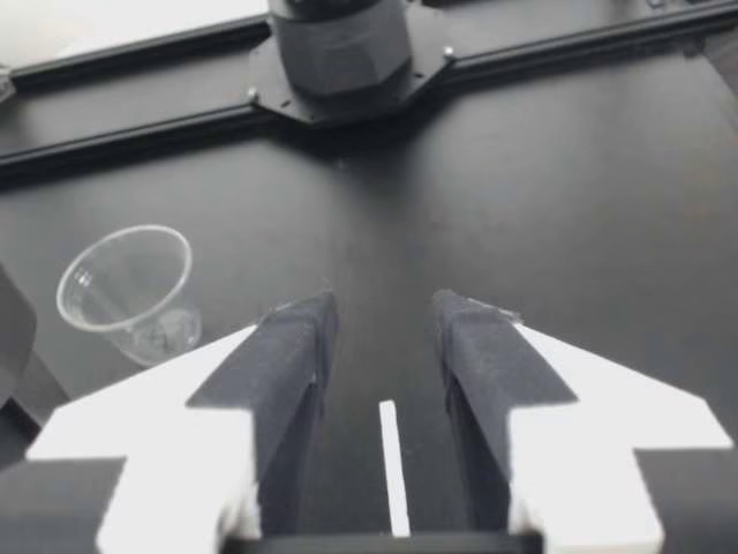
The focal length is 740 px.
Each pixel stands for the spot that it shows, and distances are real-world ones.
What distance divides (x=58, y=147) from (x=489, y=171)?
0.403 metres

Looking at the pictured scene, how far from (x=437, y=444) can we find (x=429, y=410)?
25 mm

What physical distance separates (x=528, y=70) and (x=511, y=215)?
6.99 inches

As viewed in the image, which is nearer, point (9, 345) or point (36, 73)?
point (9, 345)

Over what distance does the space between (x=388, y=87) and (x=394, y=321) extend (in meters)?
0.234

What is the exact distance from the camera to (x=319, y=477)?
445mm

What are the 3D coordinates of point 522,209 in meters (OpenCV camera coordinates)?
(0.098, -0.048, 0.555)

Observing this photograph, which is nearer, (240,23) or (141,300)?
(141,300)

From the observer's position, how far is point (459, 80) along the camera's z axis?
66.3 centimetres

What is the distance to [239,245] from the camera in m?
0.583

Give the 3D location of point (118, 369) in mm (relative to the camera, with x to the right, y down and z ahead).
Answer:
(-195, 69, 524)

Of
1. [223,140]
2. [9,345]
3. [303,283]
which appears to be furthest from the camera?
[223,140]

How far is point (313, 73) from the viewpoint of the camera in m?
0.628

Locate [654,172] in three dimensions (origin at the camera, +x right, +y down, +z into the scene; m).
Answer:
(0.198, -0.076, 0.556)

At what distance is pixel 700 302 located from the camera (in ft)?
1.562

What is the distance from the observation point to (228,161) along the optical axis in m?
0.652

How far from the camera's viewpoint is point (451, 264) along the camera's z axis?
53.3cm

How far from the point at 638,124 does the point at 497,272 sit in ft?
0.611

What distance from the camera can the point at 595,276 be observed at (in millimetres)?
505

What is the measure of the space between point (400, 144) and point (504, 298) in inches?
7.38

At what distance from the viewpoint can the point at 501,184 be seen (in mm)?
576

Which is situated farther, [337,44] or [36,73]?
[36,73]

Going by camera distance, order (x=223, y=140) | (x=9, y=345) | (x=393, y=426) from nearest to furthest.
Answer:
(x=9, y=345), (x=393, y=426), (x=223, y=140)
